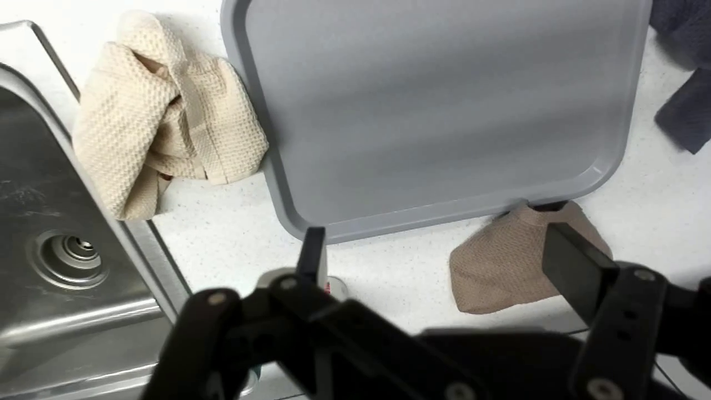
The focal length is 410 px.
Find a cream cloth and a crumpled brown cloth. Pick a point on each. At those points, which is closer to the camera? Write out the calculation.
Cream cloth: at (166, 123), depth ≈ 37.0 cm
Crumpled brown cloth: at (499, 267), depth ≈ 50.5 cm
Compare the depths: 37.0 < 50.5
Closer to the camera: cream cloth
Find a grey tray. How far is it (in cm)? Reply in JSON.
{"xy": [445, 111], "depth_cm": 44.6}
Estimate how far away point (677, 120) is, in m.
0.47
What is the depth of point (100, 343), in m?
0.65
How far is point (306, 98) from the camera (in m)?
0.42
